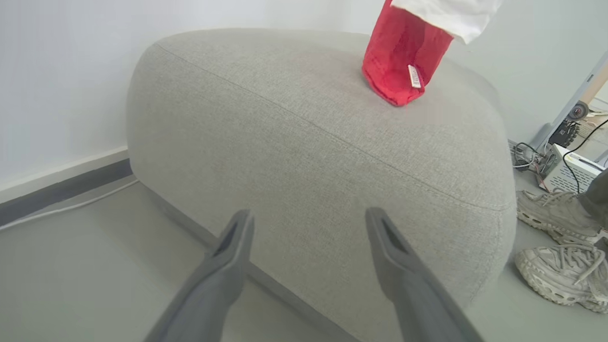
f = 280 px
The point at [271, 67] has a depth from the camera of 36.7 cm.
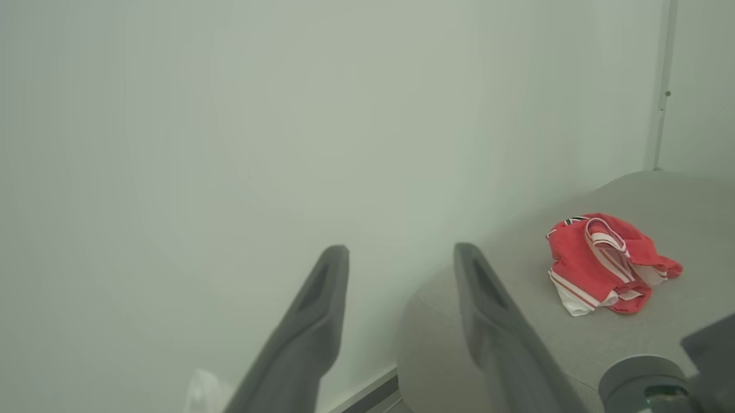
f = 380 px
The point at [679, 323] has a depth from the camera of 44.5 cm.
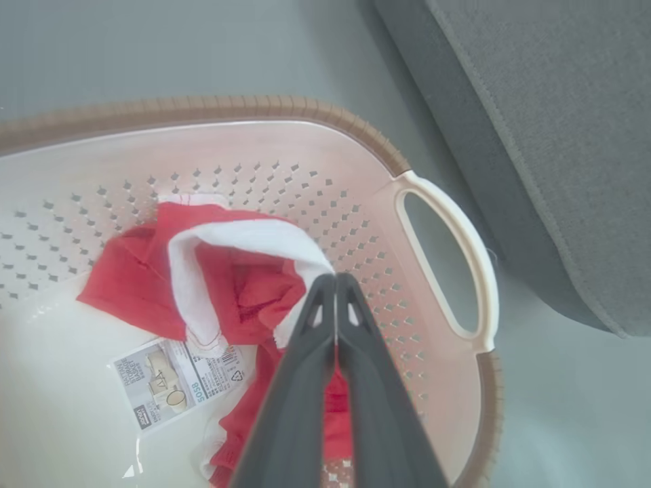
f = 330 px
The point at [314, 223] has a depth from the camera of 24.7 cm.
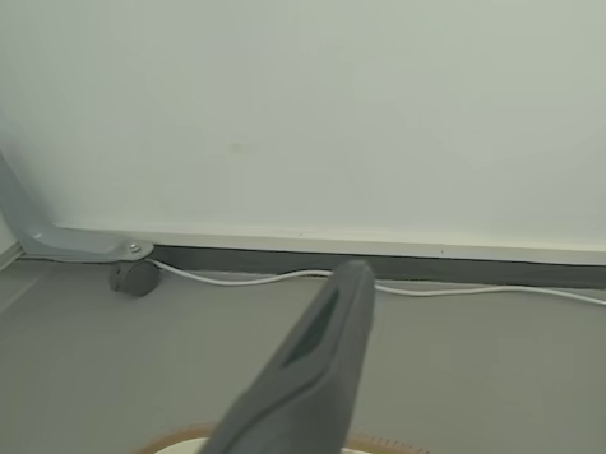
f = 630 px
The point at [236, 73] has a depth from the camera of 84.3 cm.
